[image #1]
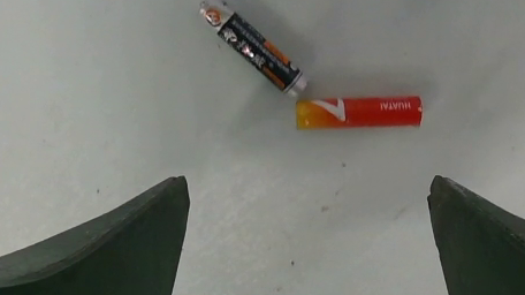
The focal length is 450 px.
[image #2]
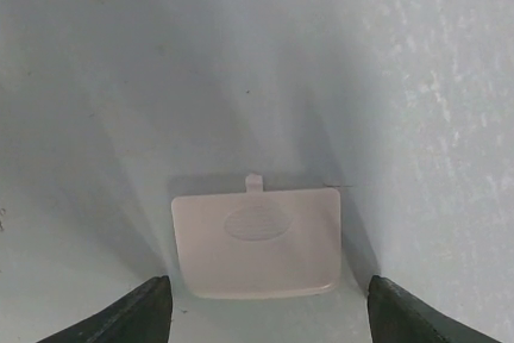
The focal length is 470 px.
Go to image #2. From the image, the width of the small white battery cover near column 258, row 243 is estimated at 5.1 cm.
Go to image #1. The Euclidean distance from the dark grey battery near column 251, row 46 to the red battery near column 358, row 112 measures 4.1 cm.
